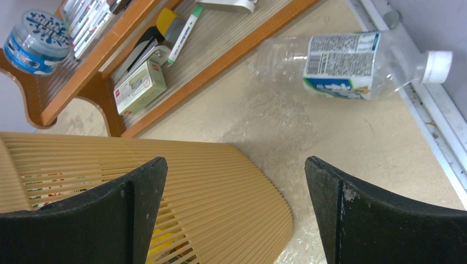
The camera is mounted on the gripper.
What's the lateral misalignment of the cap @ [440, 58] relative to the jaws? 19.4 centimetres right
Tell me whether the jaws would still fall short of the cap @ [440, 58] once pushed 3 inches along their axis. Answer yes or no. yes
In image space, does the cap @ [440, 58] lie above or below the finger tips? above
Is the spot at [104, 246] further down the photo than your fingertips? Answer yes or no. yes
